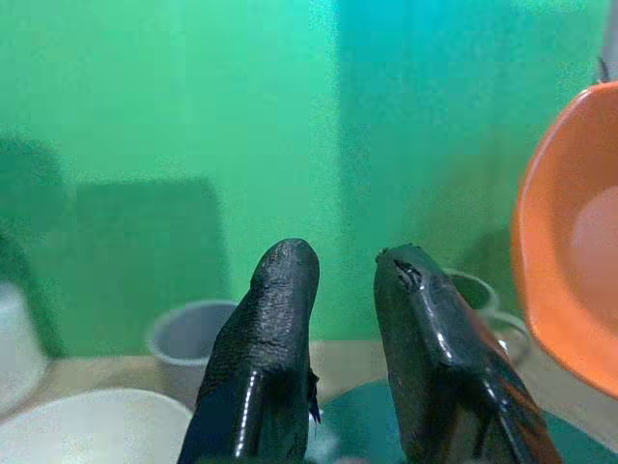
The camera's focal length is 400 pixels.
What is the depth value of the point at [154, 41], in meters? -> 0.320 meters
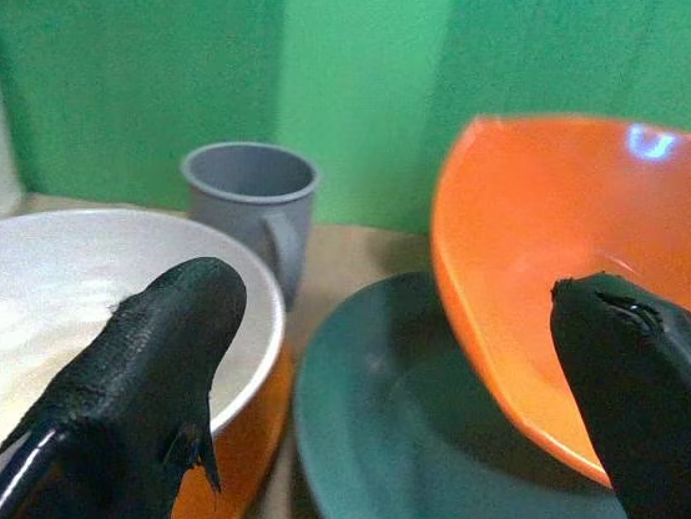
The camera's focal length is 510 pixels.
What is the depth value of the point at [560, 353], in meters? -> 0.094 meters
